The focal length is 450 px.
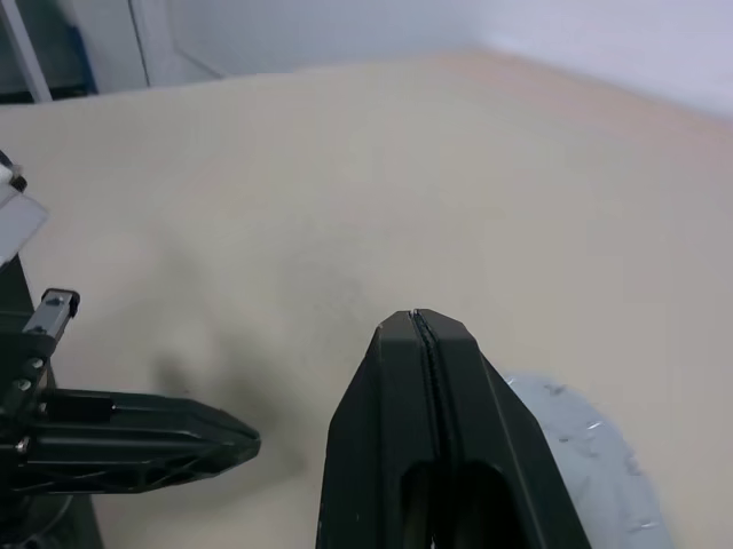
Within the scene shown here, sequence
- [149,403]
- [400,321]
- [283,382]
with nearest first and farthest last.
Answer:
1. [400,321]
2. [149,403]
3. [283,382]

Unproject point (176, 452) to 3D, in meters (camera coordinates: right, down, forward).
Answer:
(-0.059, 0.056, 0.144)

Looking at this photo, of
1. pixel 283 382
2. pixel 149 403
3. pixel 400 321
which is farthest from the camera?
pixel 283 382

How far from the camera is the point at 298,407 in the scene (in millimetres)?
216

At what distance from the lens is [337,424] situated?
0.07 m

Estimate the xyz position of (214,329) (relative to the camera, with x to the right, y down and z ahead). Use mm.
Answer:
(-83, 30, 252)

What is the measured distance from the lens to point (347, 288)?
0.28 m

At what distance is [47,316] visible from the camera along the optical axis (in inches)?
6.32

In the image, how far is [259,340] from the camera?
0.25 m

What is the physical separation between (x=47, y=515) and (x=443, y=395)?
0.530 feet

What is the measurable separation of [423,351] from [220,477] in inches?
5.72

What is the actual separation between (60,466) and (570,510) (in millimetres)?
139

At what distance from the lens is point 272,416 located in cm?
21.1

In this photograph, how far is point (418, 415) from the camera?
0.06 metres

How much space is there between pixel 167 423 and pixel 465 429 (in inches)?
4.67

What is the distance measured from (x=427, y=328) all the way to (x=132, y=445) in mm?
110

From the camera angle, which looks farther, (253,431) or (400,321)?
(253,431)

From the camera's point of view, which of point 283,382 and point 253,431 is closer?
point 253,431

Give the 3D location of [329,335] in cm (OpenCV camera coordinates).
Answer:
(-1.9, 3.4, 25.2)

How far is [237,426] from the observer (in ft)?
0.53

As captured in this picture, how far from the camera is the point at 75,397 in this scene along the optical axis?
0.467 feet
